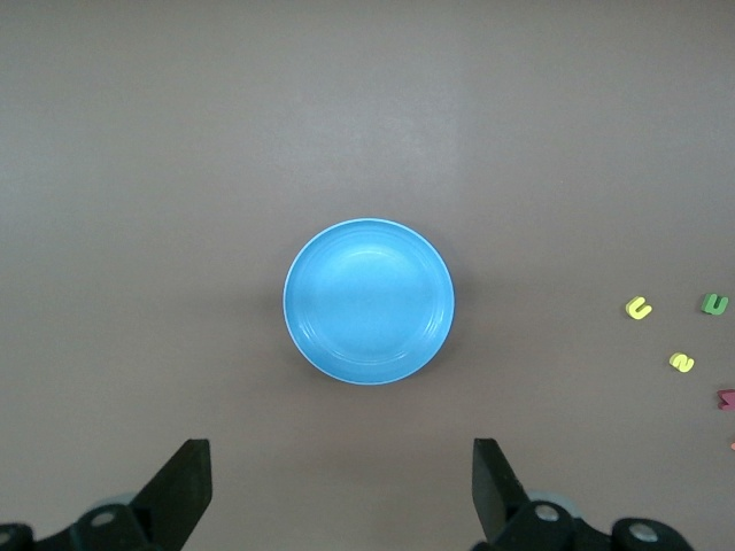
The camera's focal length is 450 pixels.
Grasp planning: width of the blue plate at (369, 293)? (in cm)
Maybe 19.7cm.

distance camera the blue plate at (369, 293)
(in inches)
Somewhere near 21.0in.

